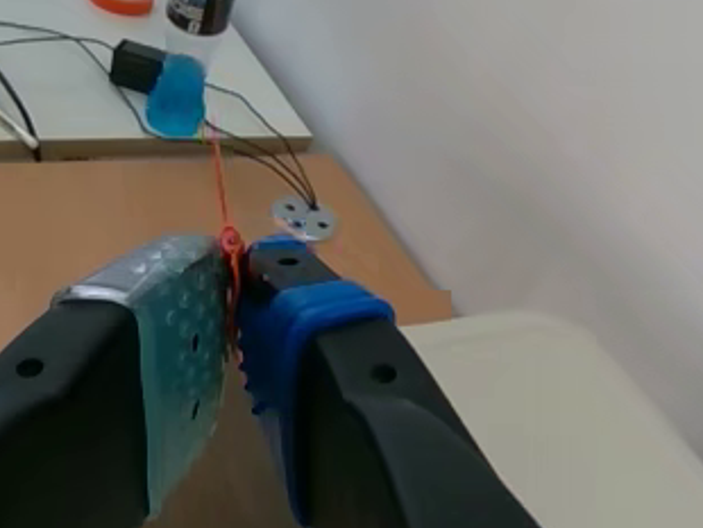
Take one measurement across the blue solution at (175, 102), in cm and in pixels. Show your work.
Real span ≈ 9.3 cm
Edges: (175, 55), (175, 137)
Span in pixels = 137 - 55 = 82 px
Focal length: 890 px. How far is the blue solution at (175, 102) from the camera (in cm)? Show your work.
Distance from the camera = focal length * real span / span in pixels = 890 * 9.3 / 82 = 100.9 cm
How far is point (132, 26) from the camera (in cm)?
119.3
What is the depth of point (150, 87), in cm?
106.5
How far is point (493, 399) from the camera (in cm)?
54.4
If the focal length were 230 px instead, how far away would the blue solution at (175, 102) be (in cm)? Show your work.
Distance from the camera = focal length * real span / span in pixels = 230 * 9.3 / 82 = 26.1 cm
